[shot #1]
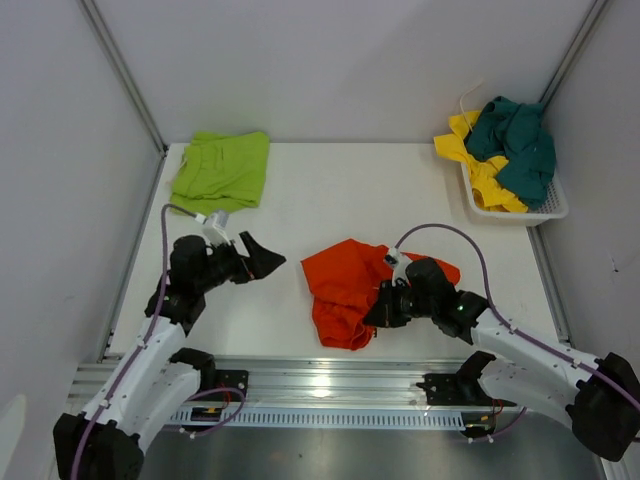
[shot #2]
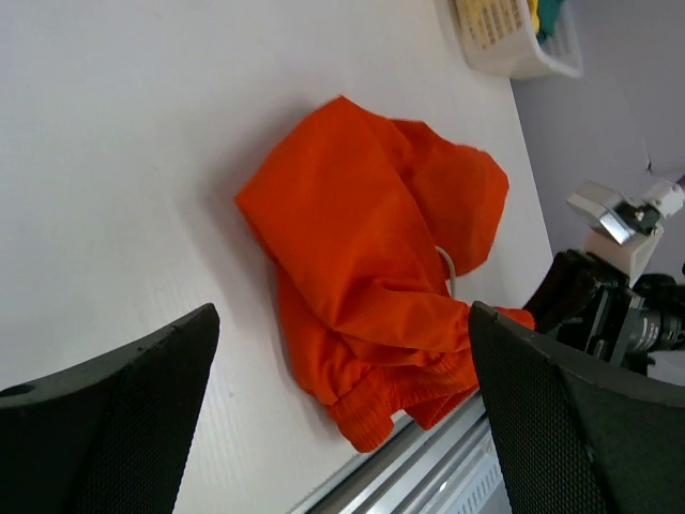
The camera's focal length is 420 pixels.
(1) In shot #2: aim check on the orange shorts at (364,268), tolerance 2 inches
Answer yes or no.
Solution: No
